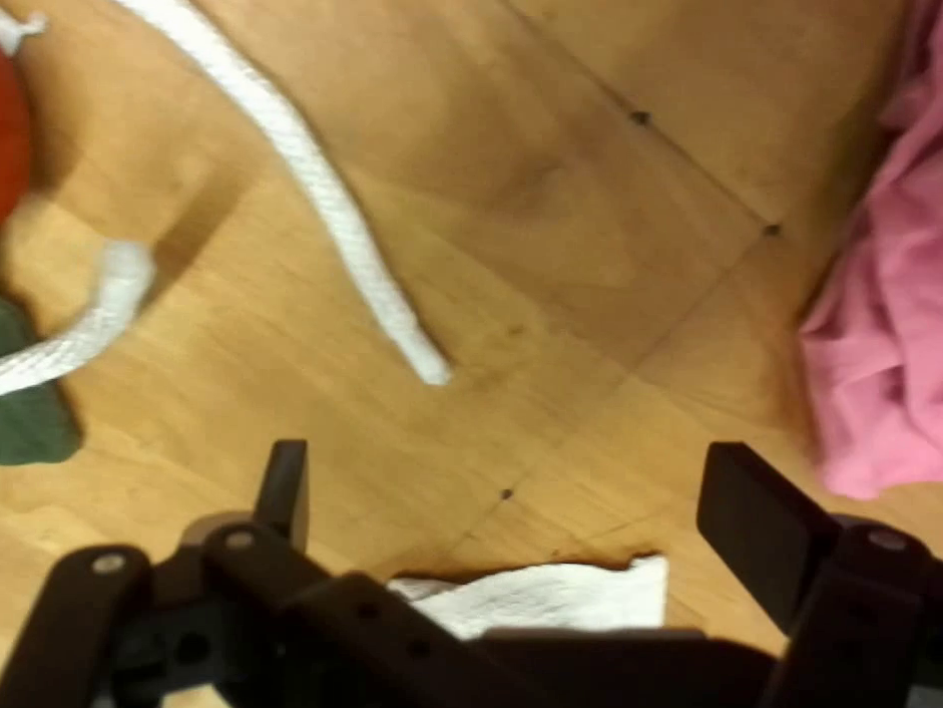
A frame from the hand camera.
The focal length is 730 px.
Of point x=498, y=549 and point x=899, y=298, point x=498, y=549 is lower.
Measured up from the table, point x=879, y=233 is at 3 centimetres.
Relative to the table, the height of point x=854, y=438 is 3 centimetres.
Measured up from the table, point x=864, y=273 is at 3 centimetres.
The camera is 27 centimetres above the table.
